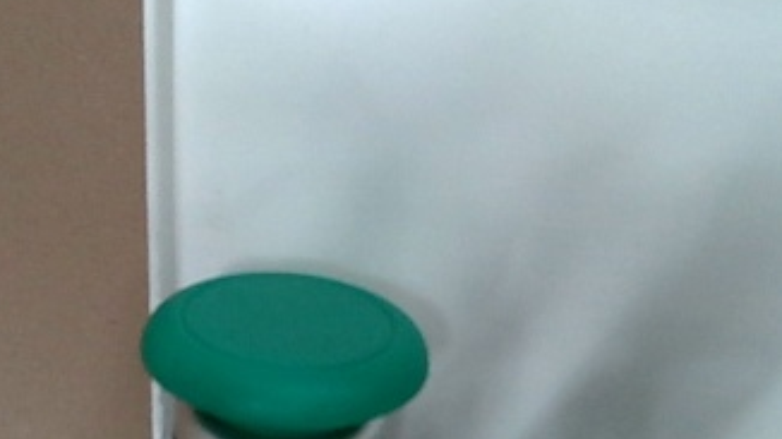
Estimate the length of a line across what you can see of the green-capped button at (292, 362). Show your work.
True size ≈ 4.7 cm
Endpoints: (145, 362), (425, 362)
Apparent size = 425 − 145 = 280 px
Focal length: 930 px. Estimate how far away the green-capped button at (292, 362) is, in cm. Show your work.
Distance from the camera = focal length × true size ÷ apparent size = 930 × 4.7 ÷ 280 = 15.6 cm
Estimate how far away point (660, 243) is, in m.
0.203
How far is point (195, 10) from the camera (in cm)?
19.7
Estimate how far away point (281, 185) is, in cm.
20.5
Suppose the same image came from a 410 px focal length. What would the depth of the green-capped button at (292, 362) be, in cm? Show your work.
Distance from the camera = focal length × true size ÷ apparent size = 410 × 4.7 ÷ 280 = 6.9 cm
